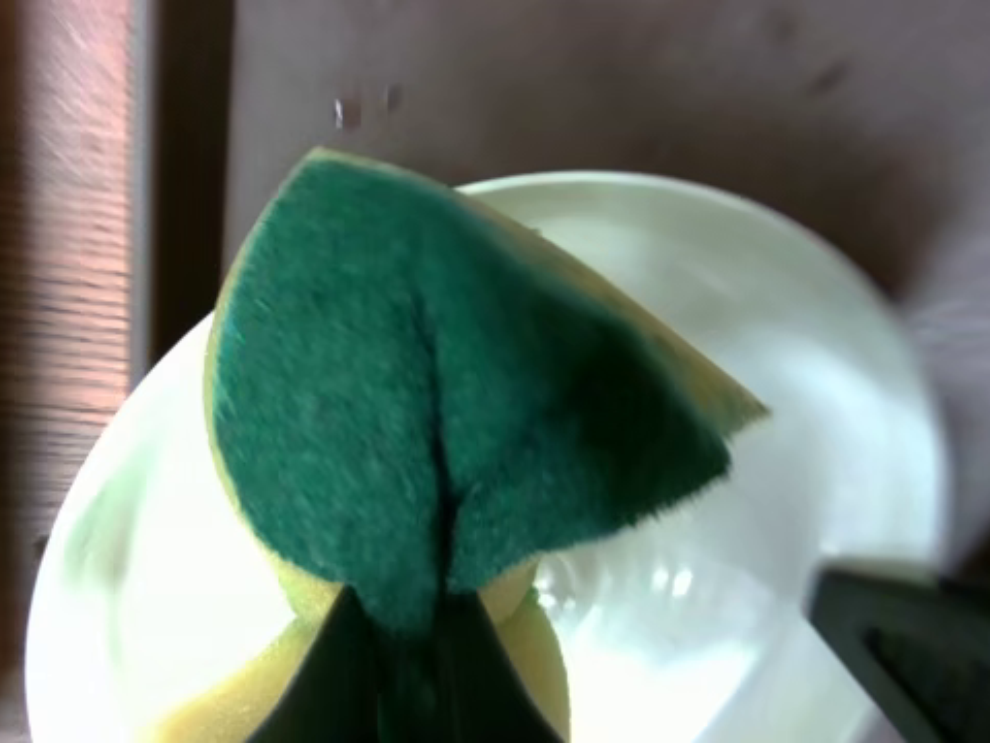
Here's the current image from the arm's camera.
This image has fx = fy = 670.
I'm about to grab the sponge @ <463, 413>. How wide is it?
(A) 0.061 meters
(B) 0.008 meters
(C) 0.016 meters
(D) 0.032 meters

A

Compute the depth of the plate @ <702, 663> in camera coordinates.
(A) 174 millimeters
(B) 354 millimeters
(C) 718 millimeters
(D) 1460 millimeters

A

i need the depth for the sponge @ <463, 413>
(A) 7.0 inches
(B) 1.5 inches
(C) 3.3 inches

C

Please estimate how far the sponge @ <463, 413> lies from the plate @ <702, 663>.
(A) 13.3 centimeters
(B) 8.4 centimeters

A

